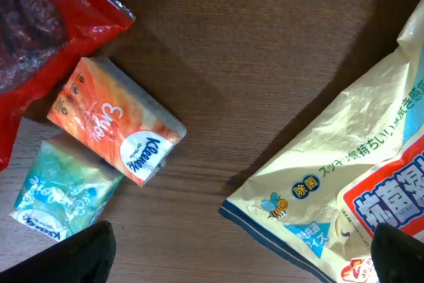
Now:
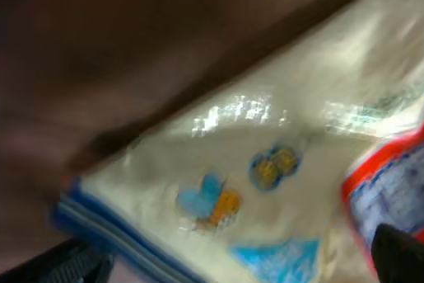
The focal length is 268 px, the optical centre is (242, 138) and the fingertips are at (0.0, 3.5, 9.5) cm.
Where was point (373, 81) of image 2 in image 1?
[352, 135]
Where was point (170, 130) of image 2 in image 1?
[257, 173]
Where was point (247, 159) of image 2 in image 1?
[291, 184]
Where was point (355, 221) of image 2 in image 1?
[357, 215]
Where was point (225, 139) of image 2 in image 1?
[280, 175]
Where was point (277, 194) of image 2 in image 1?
[306, 200]
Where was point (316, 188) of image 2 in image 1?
[328, 196]
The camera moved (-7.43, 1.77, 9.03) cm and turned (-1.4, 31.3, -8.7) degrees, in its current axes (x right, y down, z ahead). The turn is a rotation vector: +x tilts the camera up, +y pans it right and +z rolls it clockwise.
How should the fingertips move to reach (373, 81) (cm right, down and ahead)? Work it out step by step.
Match in image 1: (352, 135)
Lens distortion: small
Without the rotation = (352, 135) rotated by (1.4, -31.3, 8.7) degrees = (200, 133)
Parallax in x = 200 - 373 = -173 px
Pixels from centre = 200 - 242 = -42 px
Depth = (focal length * move right - pixels from centre * move ahead) / parallax = (268 * (-7.43) - (-42) * 9.03) / (-173) = (-1991.24 - (-379.26)) / (-173) = -1611.98 / (-173) = 9.3 cm
Right of the camera = (x - centre x) * depth / focal length = (373 - 242) * 9.3 / 268 = 4.5 cm
Down from the camera = (y - centre y) * depth / focal length = (81 - 138) * 9.3 / 268 = -2.0 cm
From the fingertips = (right, down, depth) - fingertips = (4.5, -2.0, 9.3) - (0.0, 3.5, 9.5) = (4.5, -5.5, -0.2) cm
Between the fingers? no
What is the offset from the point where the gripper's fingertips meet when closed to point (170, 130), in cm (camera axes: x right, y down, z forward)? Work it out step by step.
Match in image 1: (257, 173)
Lens distortion: small
Without the rotation = (257, 173) rotated by (1.4, -31.3, 8.7) degrees = (94, 160)
Parallax in x = 94 - 170 = -76 px
Pixels from centre = 94 - 242 = -148 px
Depth = (focal length * move right - pixels from centre * move ahead) / parallax = (268 * (-7.43) - (-148) * 9.03) / (-76) = (-1991.24 - (-1336.44)) / (-76) = -654.8 / (-76) = 8.6 cm
Right of the camera = (x - centre x) * depth / focal length = (170 - 242) * 8.6 / 268 = -2.3 cm
Down from the camera = (y - centre y) * depth / focal length = (130 - 138) * 8.6 / 268 = -0.3 cm
From the fingertips = (right, down, depth) - fingertips = (-2.3, -0.3, 8.6) - (0.0, 3.5, 9.5) = (-2.3, -3.8, -0.9) cm
Between the fingers? no
